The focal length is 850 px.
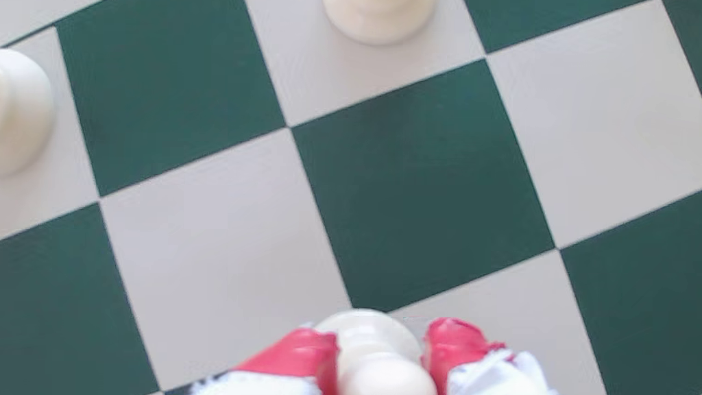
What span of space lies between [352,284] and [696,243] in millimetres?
64

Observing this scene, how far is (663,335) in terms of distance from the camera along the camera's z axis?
14.4 centimetres

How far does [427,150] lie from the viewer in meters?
0.149

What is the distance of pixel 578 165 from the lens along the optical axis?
0.147 m

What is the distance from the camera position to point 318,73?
151 mm

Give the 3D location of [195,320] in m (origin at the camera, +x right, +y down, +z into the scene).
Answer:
(-0.027, 0.022, 0.147)

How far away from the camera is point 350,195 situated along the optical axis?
149 mm

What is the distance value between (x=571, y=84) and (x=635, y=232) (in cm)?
2.9

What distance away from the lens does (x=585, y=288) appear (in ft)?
0.476

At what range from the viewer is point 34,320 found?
5.84 inches

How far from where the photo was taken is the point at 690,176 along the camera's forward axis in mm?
146

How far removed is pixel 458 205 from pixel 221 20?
5.5 cm

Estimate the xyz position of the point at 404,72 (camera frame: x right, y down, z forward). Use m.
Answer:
(0.009, -0.022, 0.150)

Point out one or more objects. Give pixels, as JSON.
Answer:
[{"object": "cream pawn", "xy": [378, 381]}]

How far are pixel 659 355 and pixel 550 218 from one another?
0.109 ft
